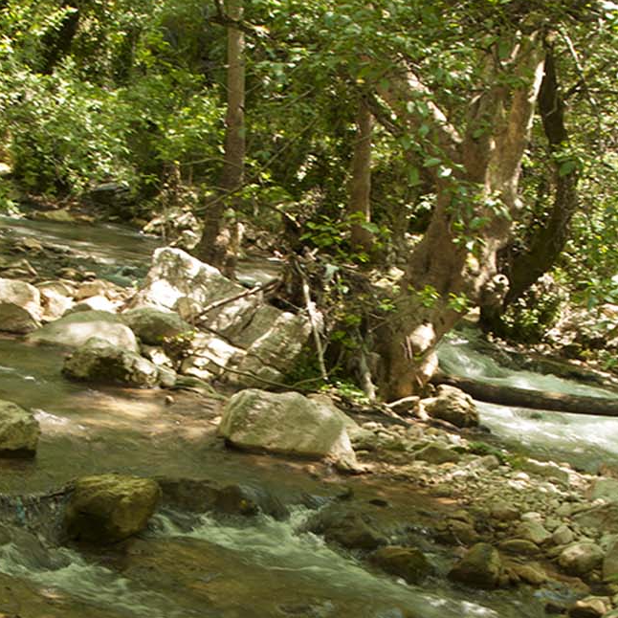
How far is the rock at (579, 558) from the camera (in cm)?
721.9
